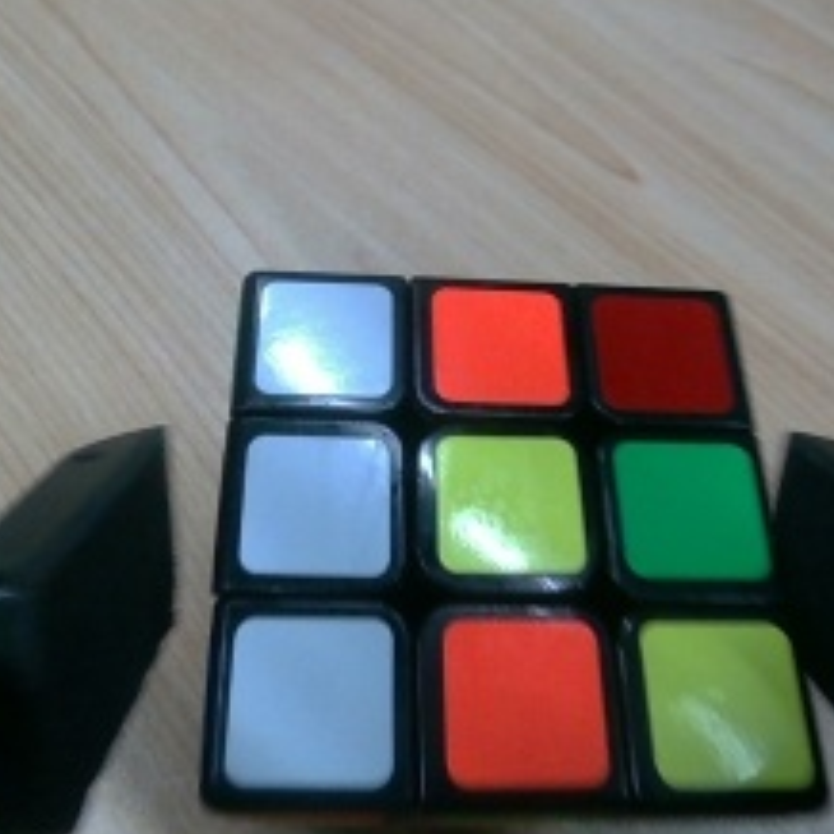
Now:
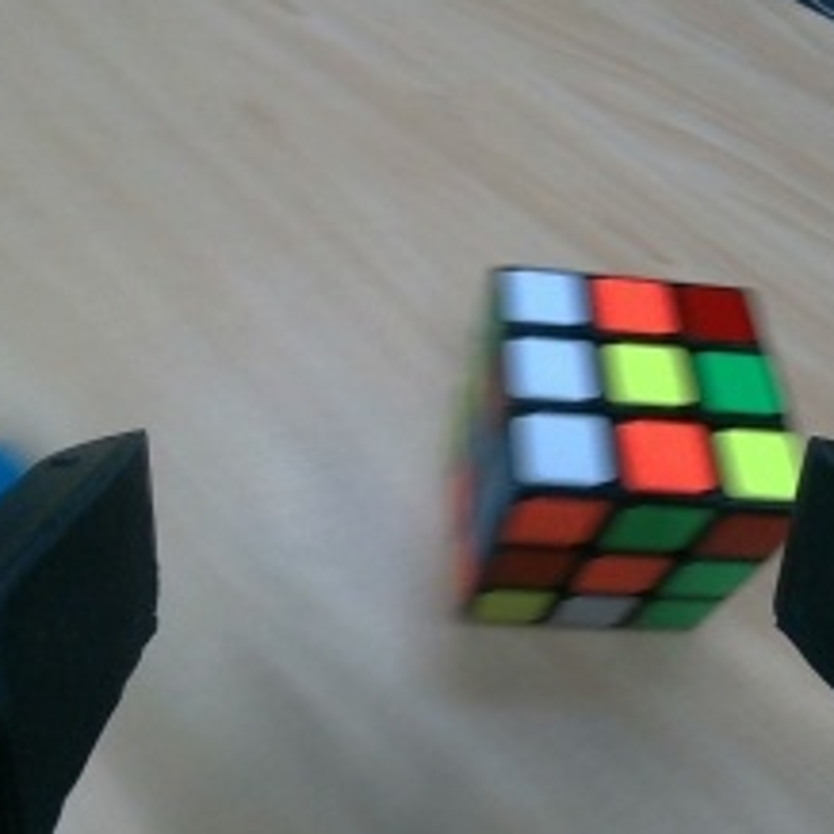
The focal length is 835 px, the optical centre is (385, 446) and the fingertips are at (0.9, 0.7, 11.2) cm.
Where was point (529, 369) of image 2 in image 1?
[269, 503]
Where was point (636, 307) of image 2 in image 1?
[498, 349]
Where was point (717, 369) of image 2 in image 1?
[637, 481]
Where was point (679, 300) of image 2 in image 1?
[581, 327]
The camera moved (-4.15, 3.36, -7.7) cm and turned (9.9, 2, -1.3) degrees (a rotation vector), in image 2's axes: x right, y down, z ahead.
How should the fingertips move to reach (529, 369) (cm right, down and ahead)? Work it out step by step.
In image 1: (269, 503)
Lens distortion: small
Without the rotation = (269, 503) rotated by (-9.9, -2, 1.3) degrees = (233, 649)
Parallax in x = 233 − 529 = -296 px
Pixels from centre = 233 − 385 = -152 px
Depth = (focal length × move right − pixels from centre × move ahead) / parallax = (835 × (-4.15) − (-152) × (-7.7)) / (-296) = (-3465.25 − 1170.4) / (-296) = -4635.65 / (-296) = 15.7 cm
Right of the camera = (x − centre x) × depth / focal length = (529 − 385) × 15.7 / 835 = 2.7 cm
Down from the camera = (y − centre y) × depth / focal length = (369 − 446) × 15.7 / 835 = -1.4 cm
Offset = (right, down, depth) − fingertips = (2.7, -1.4, 15.7) − (0.9, 0.7, 11.2) = (1.8, -2.1, 4.5) cm
Would the fingertips close on that exact spot? no
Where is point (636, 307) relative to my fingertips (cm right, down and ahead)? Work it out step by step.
In image 1: (498, 349)
Lens distortion: small
Without the rotation = (498, 349) rotated by (-9.9, -2, 1.3) degrees = (468, 496)
Parallax in y = 496 − 307 = 189 px
Pixels from centre = 496 − 446 = 50 px
Depth = (focal length × move down − pixels from centre × move ahead) / parallax = (835 × 3.36 − 50 × (-7.7)) / 189 = (2805.6 − (-385)) / 189 = 3190.6 / 189 = 16.9 cm
Right of the camera = (x − centre x) × depth / focal length = (636 − 385) × 16.9 / 835 = 5.1 cm
Down from the camera = (y − centre y) × depth / focal length = (307 − 446) × 16.9 / 835 = -2.8 cm
Offset = (right, down, depth) − fingertips = (5.1, -2.8, 16.9) − (0.9, 0.7, 11.2) = (4.2, -3.5, 5.7) cm
Would the fingertips close on that exact spot? no
